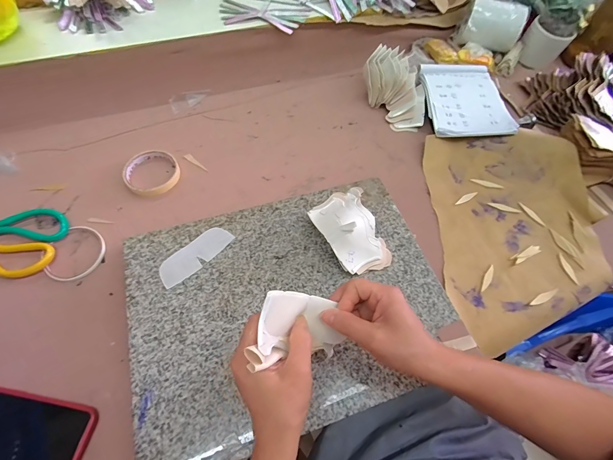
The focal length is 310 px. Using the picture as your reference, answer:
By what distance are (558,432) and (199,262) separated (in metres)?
0.425

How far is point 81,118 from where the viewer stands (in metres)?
0.569

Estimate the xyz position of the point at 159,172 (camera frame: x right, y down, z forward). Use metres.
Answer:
(-0.247, -0.097, 0.521)

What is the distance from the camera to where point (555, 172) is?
528 mm

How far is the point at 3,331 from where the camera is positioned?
0.389 metres

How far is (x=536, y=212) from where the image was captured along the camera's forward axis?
51.4cm

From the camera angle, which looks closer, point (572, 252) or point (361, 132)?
point (572, 252)

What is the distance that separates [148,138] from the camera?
55.9 cm

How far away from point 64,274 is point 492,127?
2.391 feet

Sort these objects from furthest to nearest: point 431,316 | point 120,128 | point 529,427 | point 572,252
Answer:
point 120,128 → point 572,252 → point 431,316 → point 529,427

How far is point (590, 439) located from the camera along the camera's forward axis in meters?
0.280

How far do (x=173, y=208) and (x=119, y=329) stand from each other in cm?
18.8

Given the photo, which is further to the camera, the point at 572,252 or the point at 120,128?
the point at 120,128

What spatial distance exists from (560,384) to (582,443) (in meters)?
0.048

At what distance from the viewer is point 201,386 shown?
348 millimetres

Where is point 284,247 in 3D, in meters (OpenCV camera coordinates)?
(-0.031, 0.025, 0.441)

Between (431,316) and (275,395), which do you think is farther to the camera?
(431,316)

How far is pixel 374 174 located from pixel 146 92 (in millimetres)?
462

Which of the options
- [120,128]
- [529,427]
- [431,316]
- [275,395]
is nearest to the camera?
[275,395]

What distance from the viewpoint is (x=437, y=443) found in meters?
0.418

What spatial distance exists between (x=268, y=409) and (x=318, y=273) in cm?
19.5

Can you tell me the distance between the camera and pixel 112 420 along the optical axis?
350mm

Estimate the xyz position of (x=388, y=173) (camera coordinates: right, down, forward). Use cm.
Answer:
(14.7, -10.1, 55.5)
